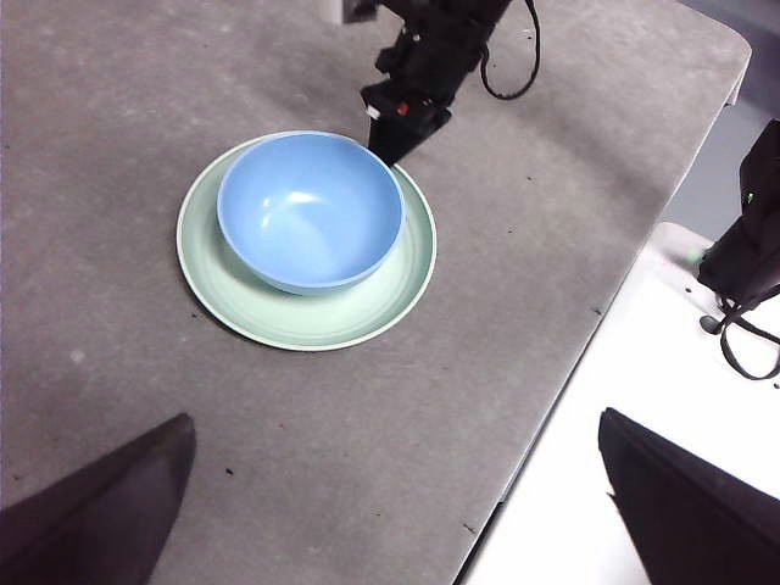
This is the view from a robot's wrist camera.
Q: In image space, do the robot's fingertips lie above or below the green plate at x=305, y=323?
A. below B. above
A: A
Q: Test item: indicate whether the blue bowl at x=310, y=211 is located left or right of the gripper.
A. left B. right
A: A
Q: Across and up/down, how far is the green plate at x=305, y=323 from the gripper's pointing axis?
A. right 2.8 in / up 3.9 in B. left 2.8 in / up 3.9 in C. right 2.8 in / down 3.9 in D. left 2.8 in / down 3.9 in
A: D
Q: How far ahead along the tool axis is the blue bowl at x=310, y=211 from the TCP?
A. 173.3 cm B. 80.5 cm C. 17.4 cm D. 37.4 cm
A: D
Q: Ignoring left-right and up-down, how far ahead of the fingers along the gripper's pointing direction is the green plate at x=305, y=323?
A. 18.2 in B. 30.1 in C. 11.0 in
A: C
